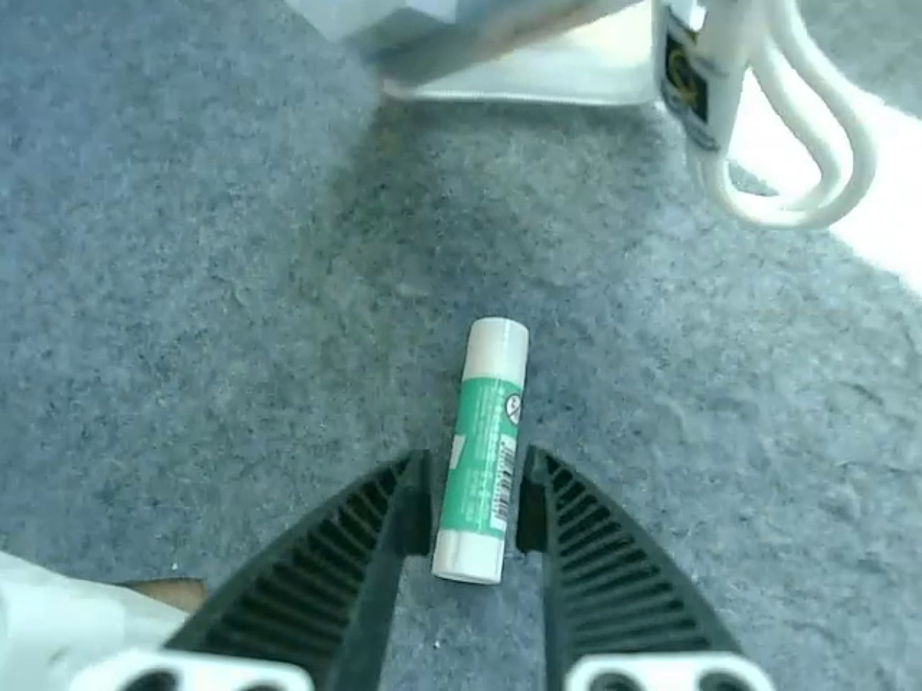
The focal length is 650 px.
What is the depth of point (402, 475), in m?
0.119
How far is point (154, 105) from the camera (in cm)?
33.3
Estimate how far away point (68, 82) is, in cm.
35.9
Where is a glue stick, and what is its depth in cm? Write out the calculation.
Location: (484, 445)
Opposite edges: (465, 580), (500, 318)
Apparent size = sqrt((500 - 465)**2 + (580 - 318)**2) = 264 px
True size ~ 8.1 cm
Depth = focal length * true size / apparent size = 650 * 8.1 / 264 = 19.9 cm
